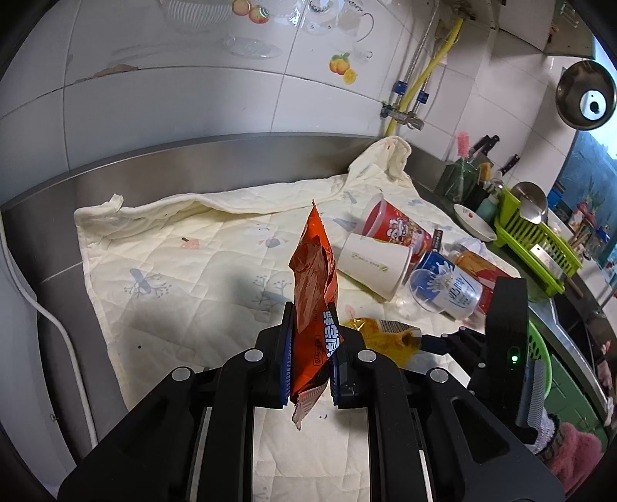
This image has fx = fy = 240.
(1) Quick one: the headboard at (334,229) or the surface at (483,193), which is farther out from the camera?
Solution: Not visible.
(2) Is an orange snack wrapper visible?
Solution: Yes.
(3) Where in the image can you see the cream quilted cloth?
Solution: (192,270)
